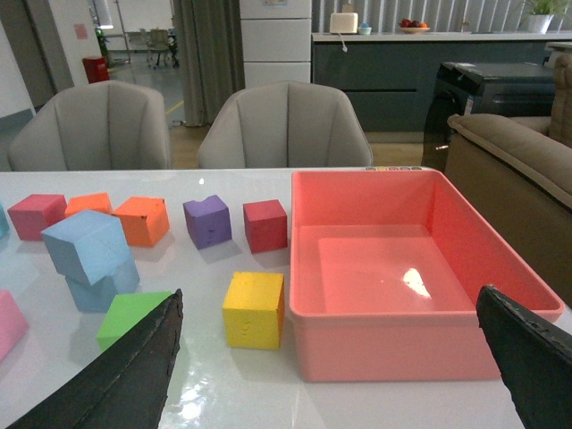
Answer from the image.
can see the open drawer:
No
red bin (x, y):
[393, 349]
d(the point at [108, 382], the point at [276, 179]):
77 cm
closest to lens, the yellow block or the point at [309, 147]:
The yellow block
nearer to lens (the point at [130, 407] / the point at [230, 272]):
The point at [130, 407]
